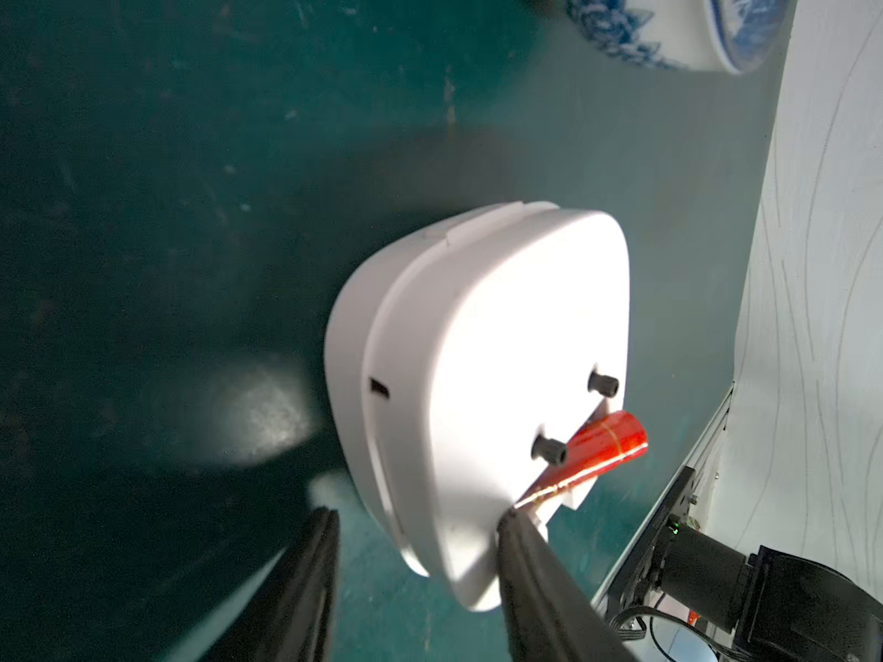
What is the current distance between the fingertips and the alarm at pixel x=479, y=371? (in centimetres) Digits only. 4.7
